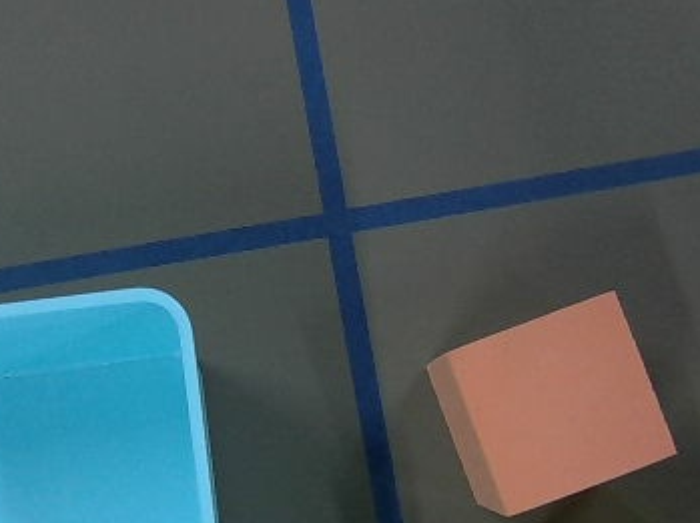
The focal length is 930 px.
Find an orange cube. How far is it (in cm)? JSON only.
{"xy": [546, 399], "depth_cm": 32.2}
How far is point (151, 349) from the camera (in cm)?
36.3
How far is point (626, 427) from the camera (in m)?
0.32
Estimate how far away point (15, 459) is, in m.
0.38
